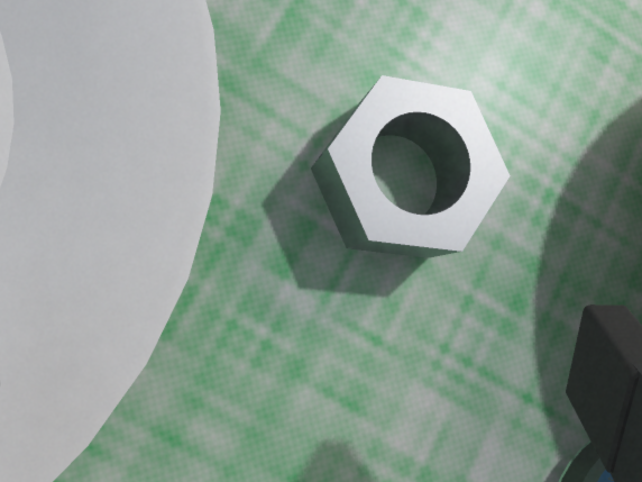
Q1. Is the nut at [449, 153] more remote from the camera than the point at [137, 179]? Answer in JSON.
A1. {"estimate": true}

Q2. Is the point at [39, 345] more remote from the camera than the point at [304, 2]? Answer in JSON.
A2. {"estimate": false}

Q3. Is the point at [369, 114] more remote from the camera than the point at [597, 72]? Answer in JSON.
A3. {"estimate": false}

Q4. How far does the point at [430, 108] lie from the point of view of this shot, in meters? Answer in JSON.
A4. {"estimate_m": 0.142}

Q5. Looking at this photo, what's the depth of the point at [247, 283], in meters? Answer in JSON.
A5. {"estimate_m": 0.150}

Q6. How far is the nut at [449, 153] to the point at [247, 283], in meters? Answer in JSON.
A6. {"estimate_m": 0.059}

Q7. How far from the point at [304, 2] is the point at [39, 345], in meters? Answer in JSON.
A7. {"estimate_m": 0.105}

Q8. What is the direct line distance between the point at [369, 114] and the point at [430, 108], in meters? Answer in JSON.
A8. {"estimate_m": 0.015}

